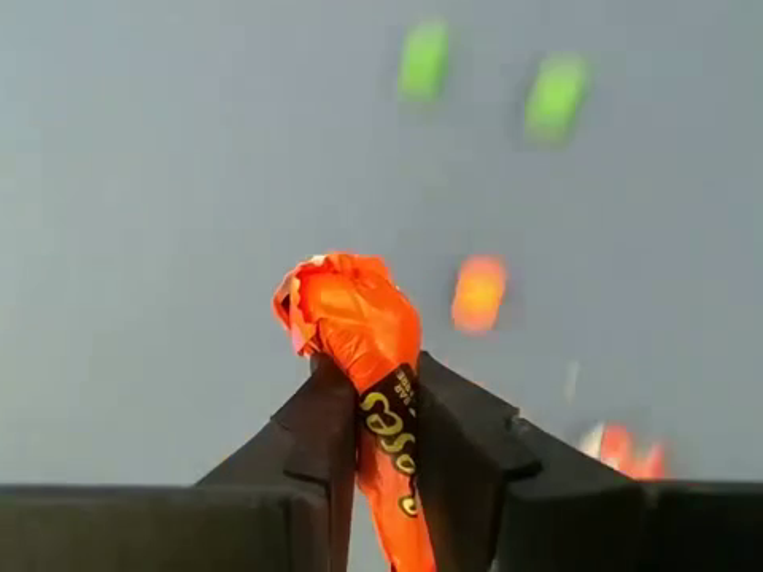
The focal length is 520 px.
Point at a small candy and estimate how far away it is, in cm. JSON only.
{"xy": [425, 53], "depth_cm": 14.3}
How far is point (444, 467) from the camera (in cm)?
7.5
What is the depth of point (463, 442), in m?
0.067
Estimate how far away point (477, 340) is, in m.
0.161
